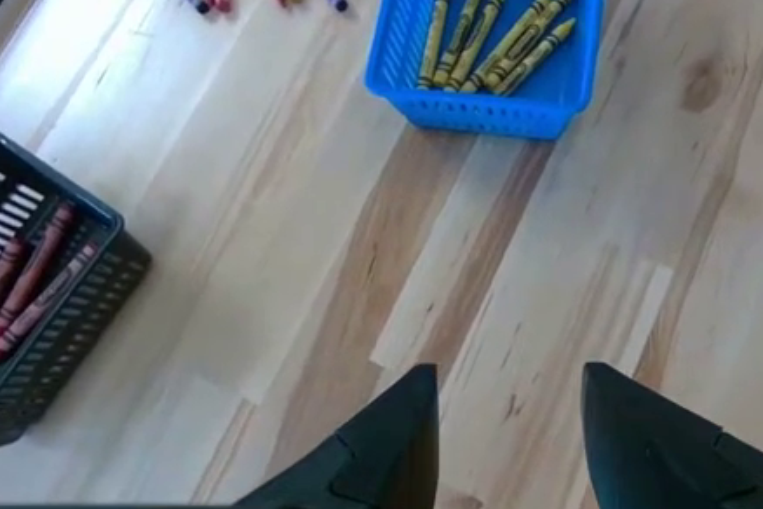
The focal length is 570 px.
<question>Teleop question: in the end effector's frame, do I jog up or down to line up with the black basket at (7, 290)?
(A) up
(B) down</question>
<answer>B</answer>
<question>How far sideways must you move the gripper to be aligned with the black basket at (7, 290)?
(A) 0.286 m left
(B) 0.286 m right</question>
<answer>A</answer>
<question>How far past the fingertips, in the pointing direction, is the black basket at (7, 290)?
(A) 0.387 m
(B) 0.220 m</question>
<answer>B</answer>
